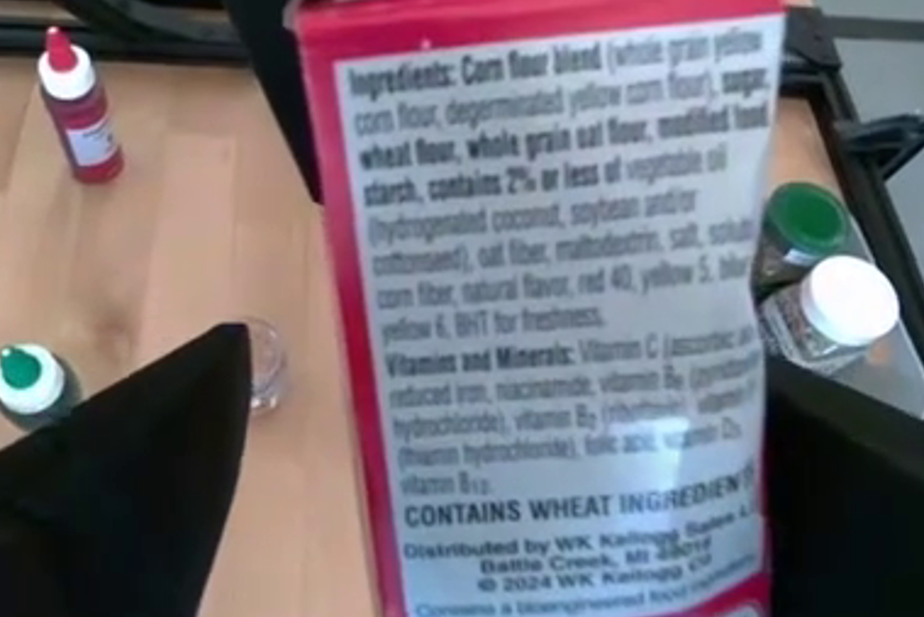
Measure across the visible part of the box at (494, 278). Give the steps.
Physical size ≈ 3.5 cm
Edge pixels: (335, 278), (747, 278)
Apparent size = 747 - 335 = 412 px
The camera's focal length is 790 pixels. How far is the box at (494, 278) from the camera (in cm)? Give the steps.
Distance from the camera = focal length * physical size / apparent size = 790 * 3.5 / 412 = 6.7 cm
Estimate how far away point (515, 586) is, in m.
0.075
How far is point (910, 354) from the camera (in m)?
0.422
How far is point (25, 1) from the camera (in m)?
0.559
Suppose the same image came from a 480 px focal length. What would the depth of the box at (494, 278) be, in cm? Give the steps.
Distance from the camera = focal length * physical size / apparent size = 480 * 3.5 / 412 = 4.1 cm
